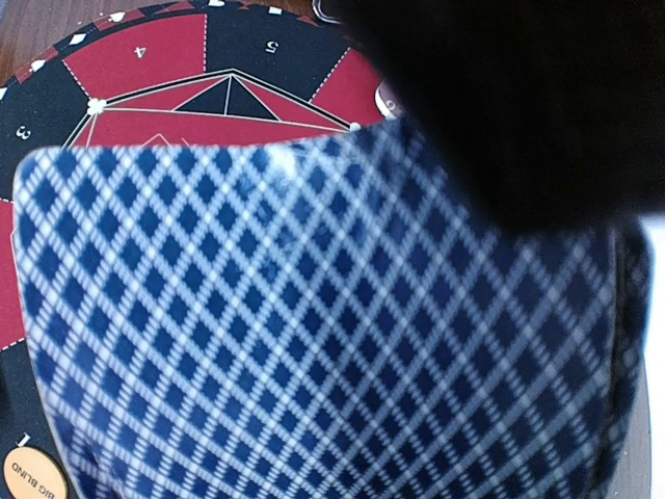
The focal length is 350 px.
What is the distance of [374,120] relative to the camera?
0.939 feet

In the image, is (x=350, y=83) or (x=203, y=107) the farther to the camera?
(x=350, y=83)

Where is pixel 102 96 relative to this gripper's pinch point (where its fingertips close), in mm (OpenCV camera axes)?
(-180, -169, 119)

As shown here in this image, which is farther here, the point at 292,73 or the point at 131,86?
the point at 292,73

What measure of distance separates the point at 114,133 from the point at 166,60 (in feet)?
0.254

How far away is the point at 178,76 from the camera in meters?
0.235

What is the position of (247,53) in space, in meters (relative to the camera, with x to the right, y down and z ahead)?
(-0.076, -0.163, 0.262)

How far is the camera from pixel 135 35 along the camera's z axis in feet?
0.759

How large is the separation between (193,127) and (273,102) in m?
0.066

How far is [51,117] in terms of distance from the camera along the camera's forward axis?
0.632 ft

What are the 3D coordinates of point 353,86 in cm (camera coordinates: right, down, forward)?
(1.5, -14.0, 28.8)

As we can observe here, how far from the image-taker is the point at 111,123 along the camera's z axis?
0.209 m

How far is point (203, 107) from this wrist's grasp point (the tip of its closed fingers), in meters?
0.237

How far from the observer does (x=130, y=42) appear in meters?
0.228

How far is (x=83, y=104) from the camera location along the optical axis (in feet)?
0.670

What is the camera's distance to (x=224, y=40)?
258mm

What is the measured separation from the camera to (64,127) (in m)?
0.196

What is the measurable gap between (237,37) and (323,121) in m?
0.112

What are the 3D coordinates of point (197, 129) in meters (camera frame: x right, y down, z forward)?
(-0.100, -0.084, 0.231)

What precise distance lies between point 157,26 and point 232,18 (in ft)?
0.226

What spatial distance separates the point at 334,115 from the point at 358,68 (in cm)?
6.7

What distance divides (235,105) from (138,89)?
0.079 metres
